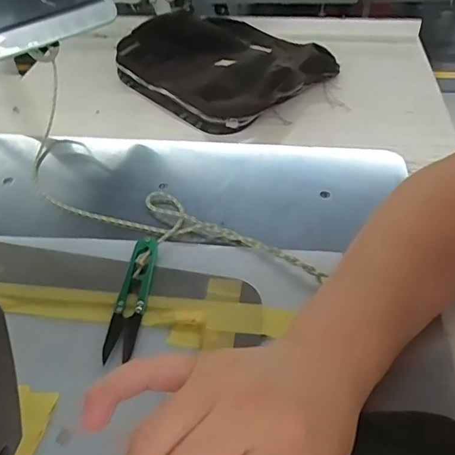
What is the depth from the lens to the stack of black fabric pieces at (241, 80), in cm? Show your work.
Edges: (136, 26), (325, 81)
True size parallel to the image plane ≈ 25.2 cm
Size in pixels = √((325 − 136)² + (81 − 26)²) = 197 px
Focal length ≈ 480 px
Distance from the camera = focal length × true size ÷ size in pixels = 480 × 25.2 ÷ 197 = 61.4 cm
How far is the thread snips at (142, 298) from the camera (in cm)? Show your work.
Edges: (142, 238), (105, 363)
True size parallel to the image plane ≈ 9.5 cm
Size in pixels = √((142 − 105)² + (363 − 238)²) = 130 px
Distance from the camera = focal length × true size ÷ size in pixels = 480 × 9.5 ÷ 130 = 35.1 cm
